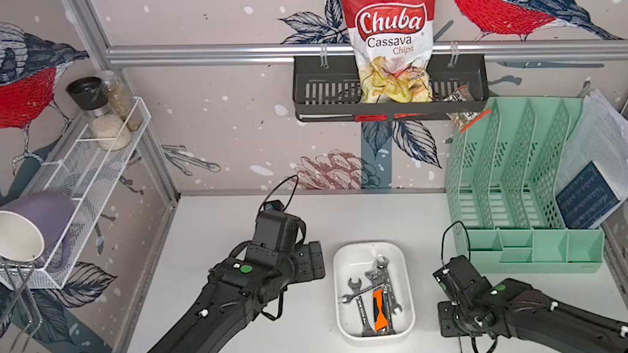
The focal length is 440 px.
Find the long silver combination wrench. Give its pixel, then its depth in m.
(366, 332), 0.962 m
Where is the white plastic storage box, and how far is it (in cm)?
(374, 284), 102.5 cm
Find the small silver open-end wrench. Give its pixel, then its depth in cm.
(349, 298), 100.5 cm
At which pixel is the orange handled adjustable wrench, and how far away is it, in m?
(381, 321), 0.967 m
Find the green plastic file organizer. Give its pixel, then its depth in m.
(503, 217), 1.179 m
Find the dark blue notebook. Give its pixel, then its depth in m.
(589, 195), 1.040 m
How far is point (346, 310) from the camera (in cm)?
99.1
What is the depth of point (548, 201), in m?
1.128
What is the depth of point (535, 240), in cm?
103.1
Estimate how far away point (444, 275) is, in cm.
71.8
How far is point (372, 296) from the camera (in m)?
1.009
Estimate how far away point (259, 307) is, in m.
0.601
